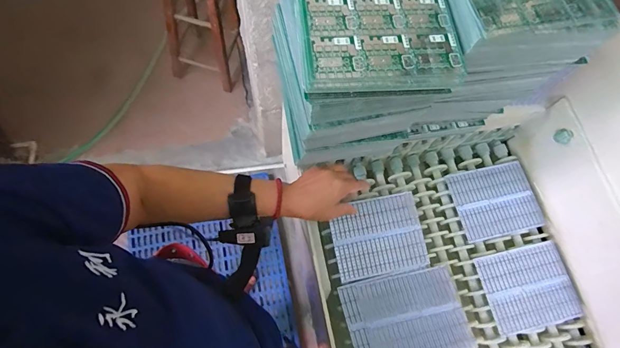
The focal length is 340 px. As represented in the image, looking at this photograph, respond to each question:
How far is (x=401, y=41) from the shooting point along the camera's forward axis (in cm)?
31.0

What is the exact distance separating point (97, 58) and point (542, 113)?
6.821ft

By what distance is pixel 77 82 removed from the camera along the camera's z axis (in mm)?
1829

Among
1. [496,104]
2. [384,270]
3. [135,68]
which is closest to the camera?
[496,104]

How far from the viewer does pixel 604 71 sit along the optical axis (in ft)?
1.51

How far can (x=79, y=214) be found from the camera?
27.1 centimetres

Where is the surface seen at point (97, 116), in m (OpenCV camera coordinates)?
(-1.220, -0.333, 1.940)

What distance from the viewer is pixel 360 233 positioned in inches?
21.25

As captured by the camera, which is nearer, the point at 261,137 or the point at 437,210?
the point at 437,210

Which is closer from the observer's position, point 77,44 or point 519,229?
point 519,229

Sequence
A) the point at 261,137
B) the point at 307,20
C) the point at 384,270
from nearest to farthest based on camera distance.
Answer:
the point at 307,20, the point at 384,270, the point at 261,137

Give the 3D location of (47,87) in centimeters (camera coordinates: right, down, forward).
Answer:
(-138.3, -45.6, 177.9)

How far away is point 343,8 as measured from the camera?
31.6 cm

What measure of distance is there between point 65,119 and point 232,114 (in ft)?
3.42

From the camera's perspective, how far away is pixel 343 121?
374 mm

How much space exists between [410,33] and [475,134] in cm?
34.8

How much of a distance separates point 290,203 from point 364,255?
15.7 centimetres

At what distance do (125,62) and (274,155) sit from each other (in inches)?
45.81

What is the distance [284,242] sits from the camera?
1414 mm

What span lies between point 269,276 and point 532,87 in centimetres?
116.8

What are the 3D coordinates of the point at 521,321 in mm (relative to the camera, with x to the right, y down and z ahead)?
(327, 228, 521)

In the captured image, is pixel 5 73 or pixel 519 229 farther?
pixel 5 73

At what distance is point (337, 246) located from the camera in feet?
1.75
